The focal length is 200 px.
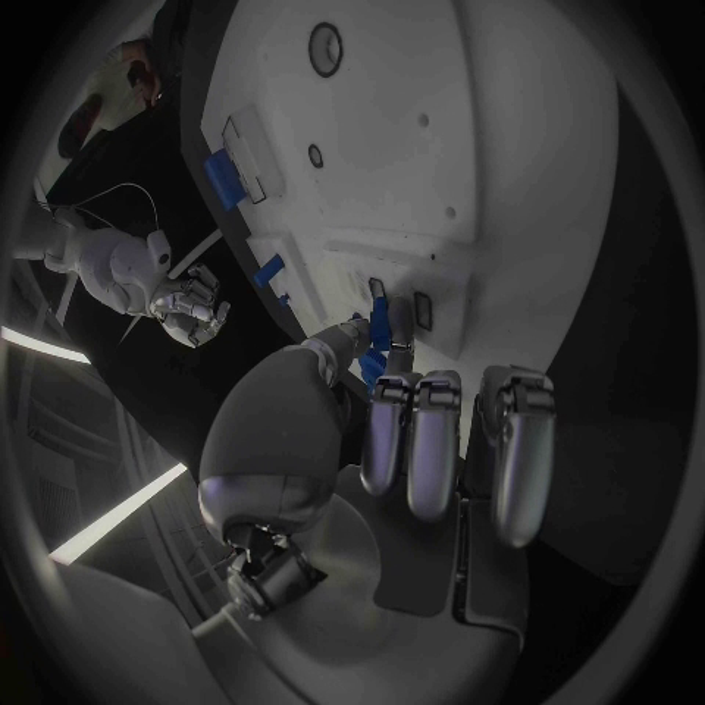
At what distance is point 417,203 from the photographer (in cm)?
7.6

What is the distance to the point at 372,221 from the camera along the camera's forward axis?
0.101 m

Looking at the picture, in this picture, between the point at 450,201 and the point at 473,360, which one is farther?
the point at 473,360

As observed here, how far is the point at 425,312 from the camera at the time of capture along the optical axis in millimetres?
115

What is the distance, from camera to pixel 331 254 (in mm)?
150

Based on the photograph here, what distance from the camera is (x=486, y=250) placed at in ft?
0.238

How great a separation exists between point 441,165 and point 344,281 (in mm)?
112

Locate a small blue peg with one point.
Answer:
(381, 325)

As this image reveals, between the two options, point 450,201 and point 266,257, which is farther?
point 266,257

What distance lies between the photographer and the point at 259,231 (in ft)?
0.823

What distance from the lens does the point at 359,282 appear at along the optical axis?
0.149 meters

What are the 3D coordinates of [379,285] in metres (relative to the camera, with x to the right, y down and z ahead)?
(0.016, -0.037, 0.131)

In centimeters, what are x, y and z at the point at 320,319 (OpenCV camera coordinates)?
(-4.7, -3.6, 26.4)

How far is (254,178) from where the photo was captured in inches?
5.22

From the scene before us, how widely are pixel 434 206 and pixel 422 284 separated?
0.125 feet

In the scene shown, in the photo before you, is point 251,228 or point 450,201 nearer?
point 450,201

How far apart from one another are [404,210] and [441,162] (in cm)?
2.7

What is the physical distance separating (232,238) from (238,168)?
36.1 cm
